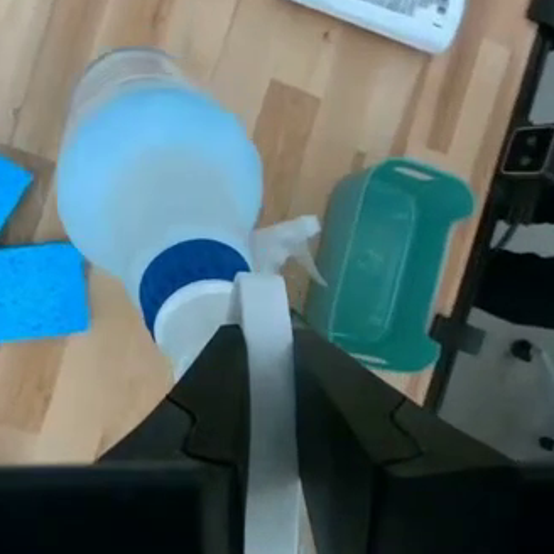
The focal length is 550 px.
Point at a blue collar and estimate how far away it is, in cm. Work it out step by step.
Position in the image: (193, 274)
Edge pixels: (140, 308), (225, 244)
Apparent size = sqrt((225 - 140)^2 + (308 - 244)^2) = 106 px
Actual size: about 2.8 cm
Depth = focal length * actual size / apparent size = 550 * 2.8 / 106 = 14.5 cm
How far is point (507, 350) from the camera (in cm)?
157.5
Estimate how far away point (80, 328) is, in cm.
38.1
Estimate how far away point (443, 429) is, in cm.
6.5
